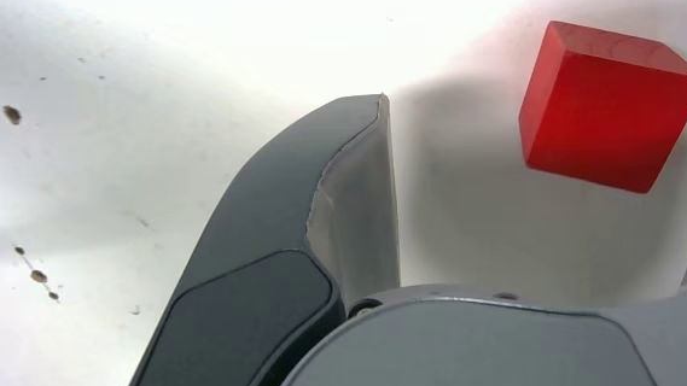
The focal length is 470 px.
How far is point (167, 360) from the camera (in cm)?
6.3
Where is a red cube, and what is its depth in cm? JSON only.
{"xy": [607, 106], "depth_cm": 13.9}
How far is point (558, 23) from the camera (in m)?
0.17
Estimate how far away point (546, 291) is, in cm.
22.3
